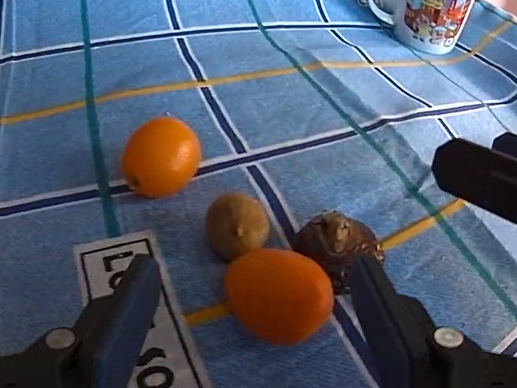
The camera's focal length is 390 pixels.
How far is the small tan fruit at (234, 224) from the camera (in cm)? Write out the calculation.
Actual size ~ 2.6 cm
Edges: (207, 236), (265, 211)
Apparent size = sqrt((265 - 207)**2 + (236 - 211)**2) = 63 px
Distance from the camera = focal length * actual size / apparent size = 390 * 2.6 / 63 = 16.1 cm
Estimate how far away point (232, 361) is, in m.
0.130
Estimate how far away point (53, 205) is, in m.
0.170
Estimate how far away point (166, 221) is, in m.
0.175
